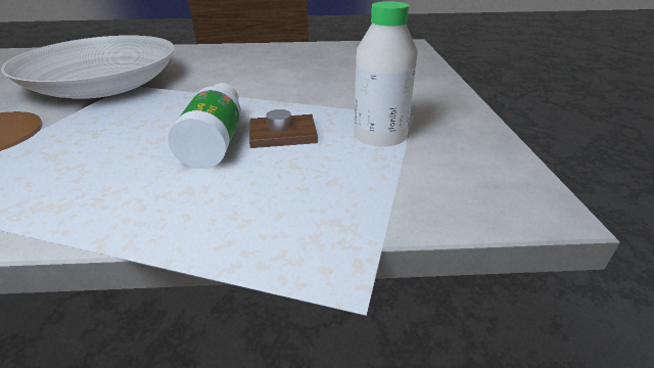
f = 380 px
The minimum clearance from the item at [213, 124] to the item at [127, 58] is 4.0 inches.
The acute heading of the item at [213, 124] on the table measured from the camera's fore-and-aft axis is 0 degrees.
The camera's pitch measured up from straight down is 55 degrees.
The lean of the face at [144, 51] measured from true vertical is 46 degrees.
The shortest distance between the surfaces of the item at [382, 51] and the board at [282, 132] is 1.5 inches.
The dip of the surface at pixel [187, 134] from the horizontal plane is 90 degrees.
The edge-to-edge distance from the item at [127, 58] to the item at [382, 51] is 9.7 inches.
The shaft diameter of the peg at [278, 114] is 1.0 inches.
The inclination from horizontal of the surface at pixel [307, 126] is 0 degrees.
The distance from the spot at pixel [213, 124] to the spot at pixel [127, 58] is 13.1 inches.
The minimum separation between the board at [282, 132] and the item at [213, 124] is 0.4 inches.
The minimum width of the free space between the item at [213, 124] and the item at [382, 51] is 4.3 inches.
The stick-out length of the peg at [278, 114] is 0.5 inches.
